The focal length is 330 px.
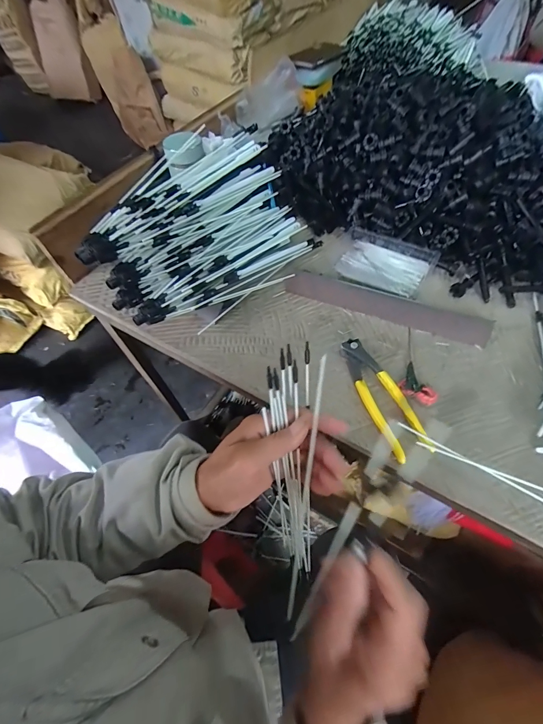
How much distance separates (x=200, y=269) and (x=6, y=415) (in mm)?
587

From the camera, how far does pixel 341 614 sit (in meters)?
0.204

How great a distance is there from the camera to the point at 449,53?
865 millimetres

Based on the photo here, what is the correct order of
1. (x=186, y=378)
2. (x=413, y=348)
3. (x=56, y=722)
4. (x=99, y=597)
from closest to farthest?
(x=56, y=722) → (x=99, y=597) → (x=413, y=348) → (x=186, y=378)

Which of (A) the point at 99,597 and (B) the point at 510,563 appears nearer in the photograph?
(A) the point at 99,597

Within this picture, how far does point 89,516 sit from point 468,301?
21.44 inches

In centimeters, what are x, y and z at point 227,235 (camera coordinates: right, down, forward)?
(-6.3, -17.9, 47.5)

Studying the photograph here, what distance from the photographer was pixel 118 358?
4.837 feet

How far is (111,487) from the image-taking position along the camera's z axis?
29.8 cm

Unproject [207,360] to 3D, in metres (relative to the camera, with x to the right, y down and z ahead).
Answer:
(-0.087, -0.002, 0.455)

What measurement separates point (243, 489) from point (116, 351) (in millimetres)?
1382

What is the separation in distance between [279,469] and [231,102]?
746 millimetres

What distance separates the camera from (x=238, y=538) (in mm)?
1056

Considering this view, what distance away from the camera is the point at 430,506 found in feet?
2.373

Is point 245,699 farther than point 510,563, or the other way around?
point 510,563

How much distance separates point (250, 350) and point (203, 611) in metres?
0.320

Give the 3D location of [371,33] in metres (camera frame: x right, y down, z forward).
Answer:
(0.260, -0.850, 0.866)

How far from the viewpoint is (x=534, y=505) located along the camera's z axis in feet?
1.104

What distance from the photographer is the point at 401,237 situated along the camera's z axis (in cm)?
54.3

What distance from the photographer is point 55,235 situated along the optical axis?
0.485 m

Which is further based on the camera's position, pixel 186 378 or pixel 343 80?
pixel 186 378

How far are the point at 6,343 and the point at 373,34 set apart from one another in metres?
1.766

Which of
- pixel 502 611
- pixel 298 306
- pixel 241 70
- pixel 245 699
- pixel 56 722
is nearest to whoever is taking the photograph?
pixel 56 722
